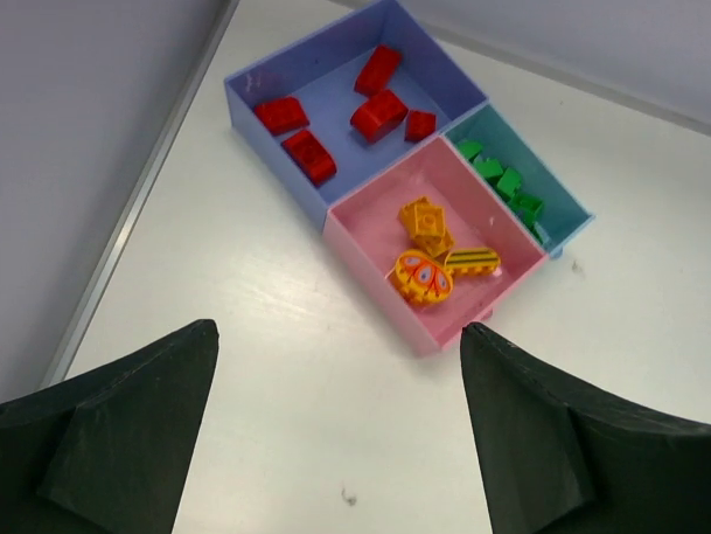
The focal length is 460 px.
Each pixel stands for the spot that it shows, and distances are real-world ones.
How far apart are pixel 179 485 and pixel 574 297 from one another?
49.6cm

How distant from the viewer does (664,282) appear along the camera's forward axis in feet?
1.773

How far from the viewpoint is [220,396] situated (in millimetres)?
427

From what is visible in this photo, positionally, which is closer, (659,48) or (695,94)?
(659,48)

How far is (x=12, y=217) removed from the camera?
0.352 meters

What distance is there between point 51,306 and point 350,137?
1.162 feet

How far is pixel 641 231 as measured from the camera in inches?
21.93

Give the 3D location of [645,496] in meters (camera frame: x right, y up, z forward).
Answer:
(0.036, -0.028, 0.055)

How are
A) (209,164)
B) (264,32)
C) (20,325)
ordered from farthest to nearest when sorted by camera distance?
(264,32), (209,164), (20,325)

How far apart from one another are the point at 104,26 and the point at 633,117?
627 millimetres

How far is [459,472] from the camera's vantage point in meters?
0.438

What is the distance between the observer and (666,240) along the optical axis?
55.9 centimetres

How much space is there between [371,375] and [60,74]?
1.225 feet

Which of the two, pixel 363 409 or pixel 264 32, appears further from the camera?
pixel 264 32

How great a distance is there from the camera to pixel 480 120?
0.511 meters

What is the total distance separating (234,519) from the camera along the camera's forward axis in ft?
1.302

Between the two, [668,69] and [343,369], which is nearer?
[343,369]

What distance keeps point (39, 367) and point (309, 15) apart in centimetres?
50.2

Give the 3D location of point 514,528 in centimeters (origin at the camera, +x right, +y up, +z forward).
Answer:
(3.5, -5.7, 9.7)

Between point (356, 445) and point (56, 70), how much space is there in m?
0.407

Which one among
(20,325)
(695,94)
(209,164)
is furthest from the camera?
(695,94)

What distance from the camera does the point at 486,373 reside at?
0.119m

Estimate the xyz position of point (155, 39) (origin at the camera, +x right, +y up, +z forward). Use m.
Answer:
(-0.211, 0.240, 0.482)
